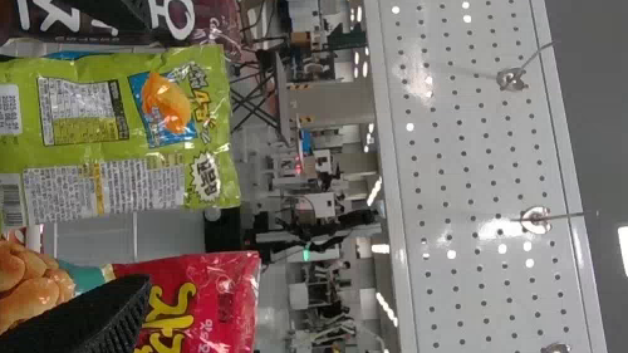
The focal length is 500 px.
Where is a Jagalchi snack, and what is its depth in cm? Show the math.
Position in the image: (73, 135)
Edges: (86, 54), (102, 215)
Apparent span = sqrt((102 - 86)^2 + (215 - 54)^2) = 162 px
Real span: about 14.3 cm
Distance = focal length * real span / apparent span = 500 * 14.3 / 162 = 44.1 cm
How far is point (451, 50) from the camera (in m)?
0.514
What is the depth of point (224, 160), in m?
0.510
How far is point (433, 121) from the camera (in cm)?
49.9
